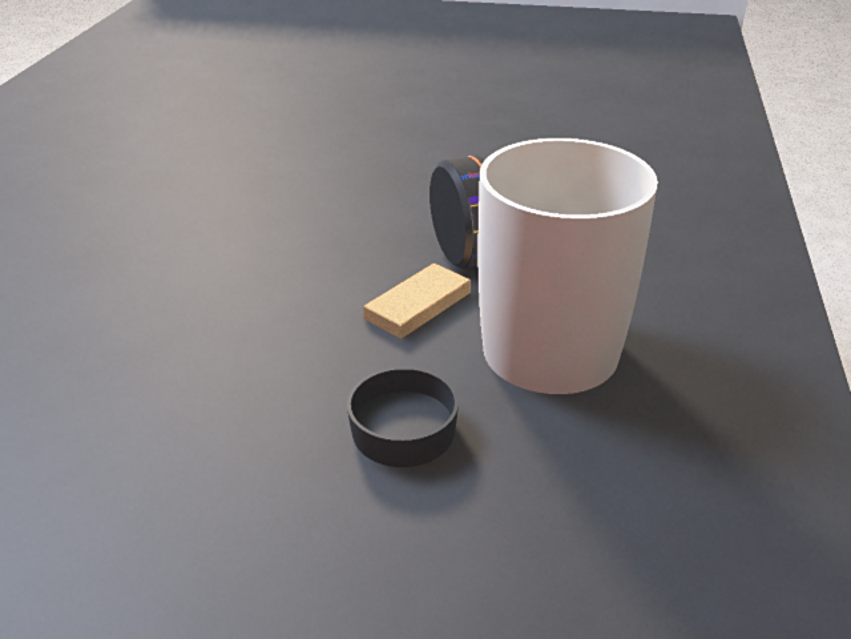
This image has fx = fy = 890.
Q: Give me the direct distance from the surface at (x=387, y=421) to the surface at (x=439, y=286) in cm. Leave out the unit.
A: 14.6
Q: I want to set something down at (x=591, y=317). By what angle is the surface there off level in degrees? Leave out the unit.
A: 88
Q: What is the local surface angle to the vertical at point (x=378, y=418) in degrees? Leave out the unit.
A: 90
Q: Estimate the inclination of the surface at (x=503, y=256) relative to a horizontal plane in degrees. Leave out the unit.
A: 89
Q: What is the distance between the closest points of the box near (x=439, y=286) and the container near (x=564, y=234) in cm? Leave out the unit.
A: 3.9
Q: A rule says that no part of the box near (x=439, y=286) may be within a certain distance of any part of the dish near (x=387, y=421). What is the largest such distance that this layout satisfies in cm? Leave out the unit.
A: 6.1
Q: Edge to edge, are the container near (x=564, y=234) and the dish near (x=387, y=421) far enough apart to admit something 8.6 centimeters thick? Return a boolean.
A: false
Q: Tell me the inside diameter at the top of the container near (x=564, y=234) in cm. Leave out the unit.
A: 10.0
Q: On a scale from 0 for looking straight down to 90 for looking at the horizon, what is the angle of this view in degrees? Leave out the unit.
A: 54
